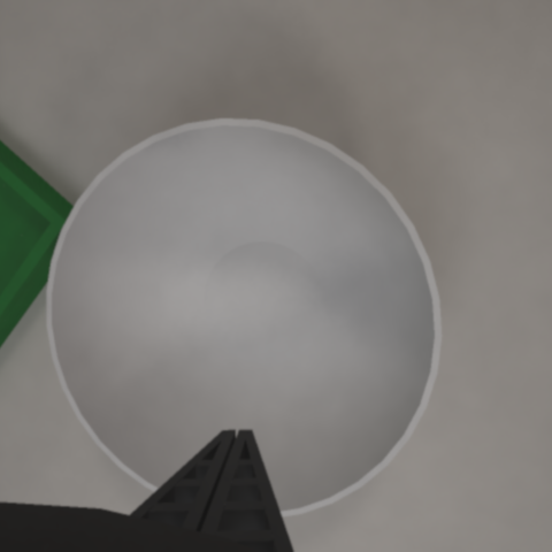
Horizontal and vertical move so the jaws point at the spot at (500, 170)?

13.1 centimeters to the right and 10.0 centimeters up.

With depth held fixed, what translation aligns the gripper with the spot at (459, 455)?

11.7 centimeters to the right and 7.0 centimeters down in the gripper's own frame.

Relative to my gripper, is the spot at (412, 185) on the left or the right?

From what I can see, right.

How far away along the pointing direction is the bowl at (244, 308) from the gripper fingertips?

14.1 centimeters.

How far to go forward till I'm level with the spot at (500, 170)?

That'd be 11.5 centimeters.

Along the gripper's forward direction, how far do the fingertips have left to the spot at (412, 185)?

Approximately 12.3 centimeters.

